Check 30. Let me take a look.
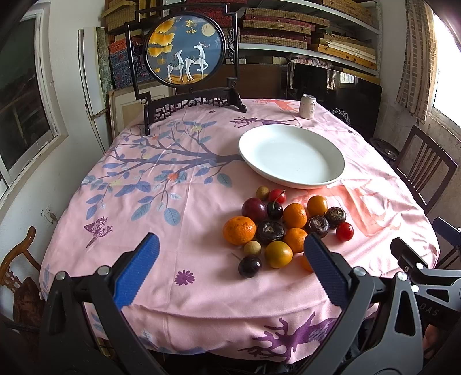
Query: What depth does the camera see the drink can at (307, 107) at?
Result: The distance between the camera and the drink can at (307, 107) comes out to 58.4 centimeters.
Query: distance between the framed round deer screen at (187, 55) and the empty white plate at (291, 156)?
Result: The actual distance between the framed round deer screen at (187, 55) and the empty white plate at (291, 156) is close to 49.3 centimeters.
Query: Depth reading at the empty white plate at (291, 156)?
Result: The depth of the empty white plate at (291, 156) is 40.5 centimeters.
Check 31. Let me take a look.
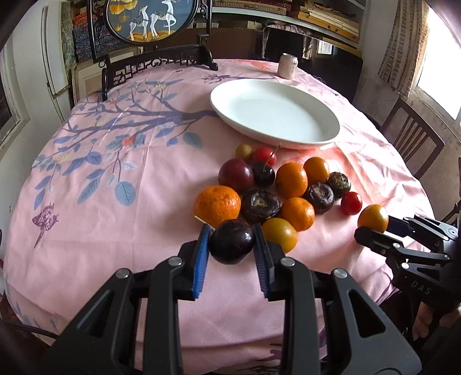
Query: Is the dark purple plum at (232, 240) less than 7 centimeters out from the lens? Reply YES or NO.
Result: NO.
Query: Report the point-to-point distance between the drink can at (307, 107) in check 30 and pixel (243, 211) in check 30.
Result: Between the drink can at (307, 107) in check 30 and pixel (243, 211) in check 30, the distance is 53.2 centimeters.
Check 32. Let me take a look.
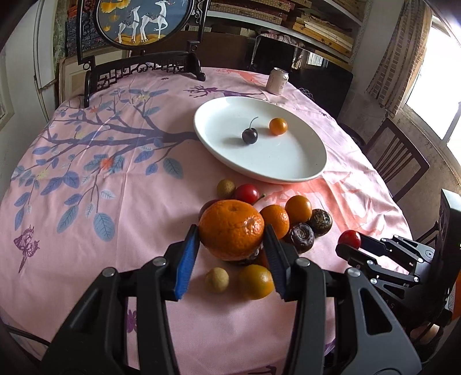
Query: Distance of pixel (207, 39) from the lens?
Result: Looking through the camera, pixel (207, 39) is about 88.9 centimeters away.
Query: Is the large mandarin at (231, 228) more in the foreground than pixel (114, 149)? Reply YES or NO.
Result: YES.
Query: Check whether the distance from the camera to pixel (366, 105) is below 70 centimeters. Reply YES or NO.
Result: NO.
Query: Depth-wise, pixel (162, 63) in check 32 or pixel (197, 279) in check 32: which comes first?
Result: Of pixel (162, 63) in check 32 and pixel (197, 279) in check 32, the one in front from the camera's view is pixel (197, 279) in check 32.
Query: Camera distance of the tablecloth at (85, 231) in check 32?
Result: The camera is separated from the tablecloth at (85, 231) in check 32 by 15.4 centimeters.
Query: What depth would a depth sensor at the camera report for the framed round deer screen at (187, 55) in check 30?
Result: The scene depth at the framed round deer screen at (187, 55) in check 30 is 49.2 centimeters.
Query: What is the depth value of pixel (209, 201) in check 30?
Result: Looking through the camera, pixel (209, 201) in check 30 is about 31.0 centimeters away.
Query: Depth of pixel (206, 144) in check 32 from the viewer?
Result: The range from the camera to pixel (206, 144) in check 32 is 24.0 centimeters.
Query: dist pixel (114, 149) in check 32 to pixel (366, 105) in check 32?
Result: The Euclidean distance from pixel (114, 149) in check 32 to pixel (366, 105) in check 32 measures 179.2 centimeters.
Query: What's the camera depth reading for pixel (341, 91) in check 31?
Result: From where the picture was taken, pixel (341, 91) in check 31 is about 118.5 centimeters away.
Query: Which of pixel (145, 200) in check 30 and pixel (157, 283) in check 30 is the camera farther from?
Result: Of the two, pixel (145, 200) in check 30 and pixel (157, 283) in check 30, the farther is pixel (145, 200) in check 30.
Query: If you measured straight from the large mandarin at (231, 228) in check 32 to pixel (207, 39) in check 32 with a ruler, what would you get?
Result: The direct distance between the large mandarin at (231, 228) in check 32 and pixel (207, 39) in check 32 works out to 127.1 centimeters.
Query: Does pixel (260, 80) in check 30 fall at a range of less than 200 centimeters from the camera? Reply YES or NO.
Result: YES.
